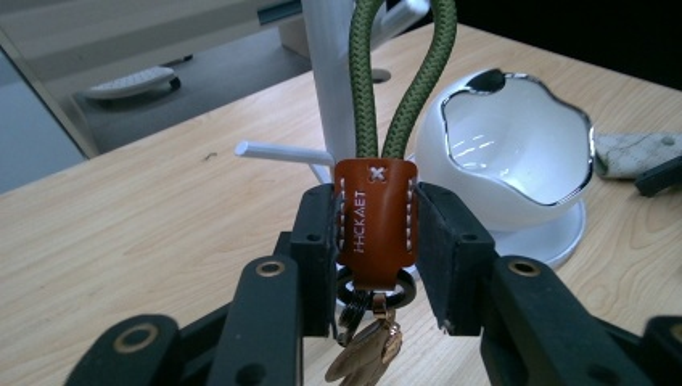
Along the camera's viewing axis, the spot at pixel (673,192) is 33 centimetres out.
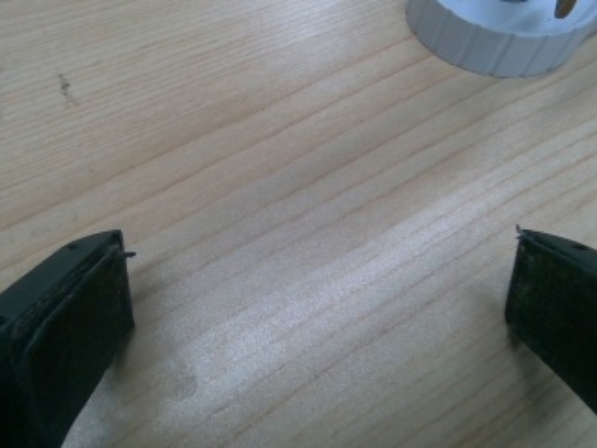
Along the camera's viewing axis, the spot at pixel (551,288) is 8 centimetres out.
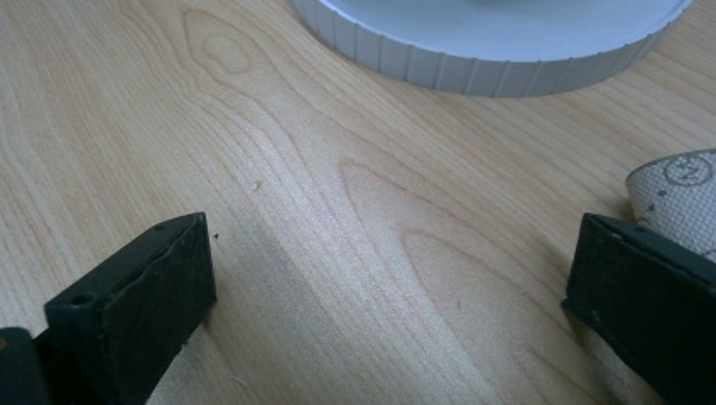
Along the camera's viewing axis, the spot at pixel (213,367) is 9 centimetres out.
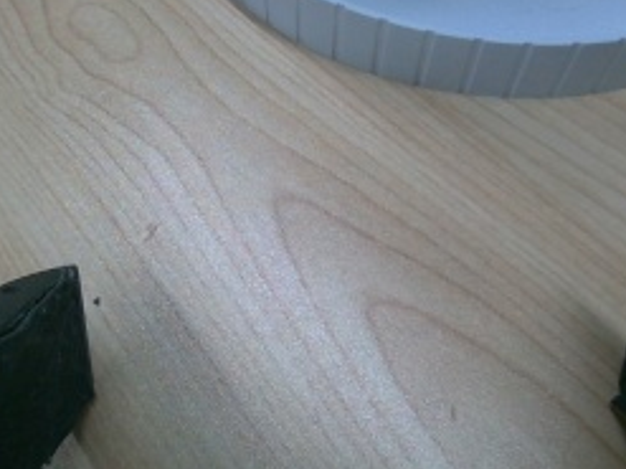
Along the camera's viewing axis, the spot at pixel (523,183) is 12 centimetres out.
